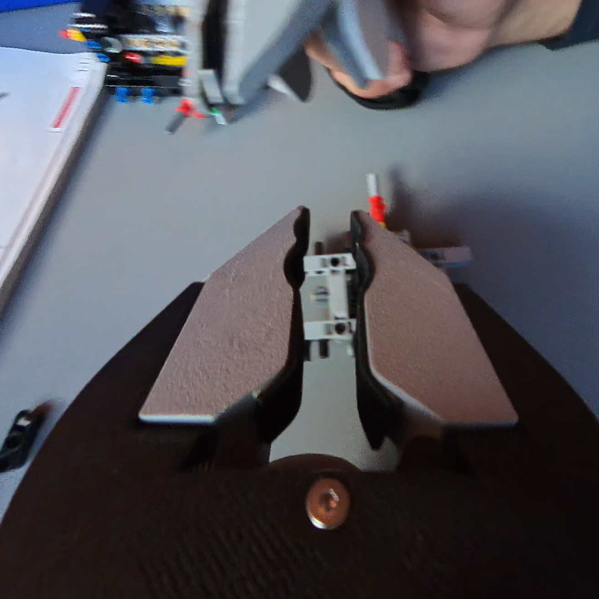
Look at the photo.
The photo places the larger black model @ (130, 37) at a depth of 7.6 inches.
The depth of the light grey frame assembly @ (329, 297) is 6.8 inches.
Seen from the camera, the red-and-white axle @ (375, 197) lies at a depth of 7.3 inches.
Depth comparison of the grey counter @ (177, 234) and the point at (180, 579): the farther is the grey counter @ (177, 234).
Between the point at (8, 456) and the point at (6, 153), the one lying at greater depth is the point at (6, 153).
Between the point at (220, 162) and the point at (32, 435), the one more in the foreground is the point at (32, 435).
The point at (167, 181) is at a depth of 8.2 inches.
The point at (180, 579) and the larger black model @ (130, 37) sit about 9.6 inches from each other.
